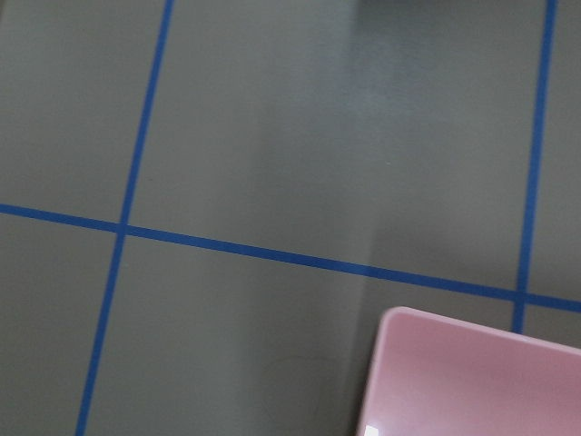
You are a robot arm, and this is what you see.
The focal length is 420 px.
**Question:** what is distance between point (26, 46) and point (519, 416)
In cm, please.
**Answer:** Approximately 65.1 cm

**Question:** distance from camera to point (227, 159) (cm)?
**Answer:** Approximately 44.4 cm

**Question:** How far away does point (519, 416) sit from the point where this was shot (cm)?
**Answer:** Approximately 38.0 cm

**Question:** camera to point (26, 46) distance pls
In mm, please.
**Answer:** Approximately 489 mm

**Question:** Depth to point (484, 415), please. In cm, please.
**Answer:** Approximately 38.4 cm

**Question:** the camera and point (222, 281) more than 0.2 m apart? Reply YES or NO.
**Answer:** YES

